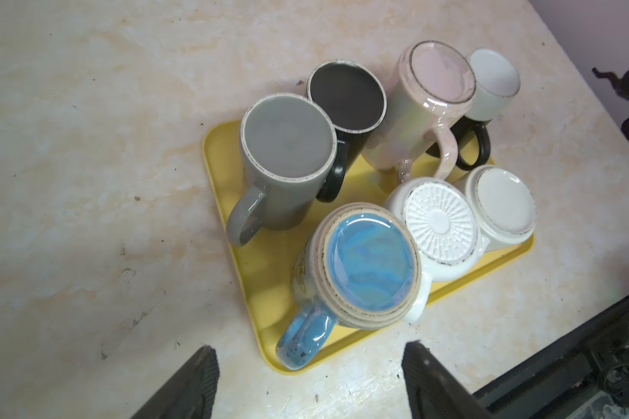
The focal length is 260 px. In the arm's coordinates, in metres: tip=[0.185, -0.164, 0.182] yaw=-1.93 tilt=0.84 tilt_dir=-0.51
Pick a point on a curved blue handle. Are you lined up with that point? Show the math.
Curved blue handle: pixel (303, 339)
Going straight down, the gripper lands at: (285, 343)
Offset right in the picture ≈ 0.012 m
Offset up in the picture ≈ 0.003 m
Picture right, in the arm's axes = (cos(yaw), sin(yaw)) = (cos(-1.93), sin(-1.93)) = (-0.352, -0.936)
Picture up, in the arm's axes = (-sin(yaw), cos(yaw)) = (0.936, -0.352)
Move = offset right × picture right + offset up × picture up = 0.012 × (-0.352, -0.936) + 0.003 × (0.936, -0.352) = (-0.001, -0.012) m
Goal = tip + move = (0.185, -0.164) + (-0.001, -0.012) = (0.184, -0.176) m
Distance to move = √((-0.001)² + (-0.012)²) = 0.012 m
Lined up (within 0.02 m)? 0.012 < 0.02, so yes
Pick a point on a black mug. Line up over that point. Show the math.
Black mug: pixel (346, 90)
Going straight down, the gripper lands at: (285, 343)
Offset right in the picture ≈ 0.051 m
Offset up in the picture ≈ 0.207 m
Picture right, in the arm's axes = (cos(yaw), sin(yaw)) = (cos(-1.93), sin(-1.93)) = (-0.352, -0.936)
Picture up, in the arm's axes = (-sin(yaw), cos(yaw)) = (0.936, -0.352)
Move = offset right × picture right + offset up × picture up = 0.051 × (-0.352, -0.936) + 0.207 × (0.936, -0.352) = (0.176, -0.121) m
Goal = tip + move = (0.185, -0.164) + (0.176, -0.121) = (0.361, -0.285) m
Distance to move = √(0.176² + (-0.121)²) = 0.214 m
Lined up to begin with (within 0.02 m)? 0.214 ≥ 0.02, so no
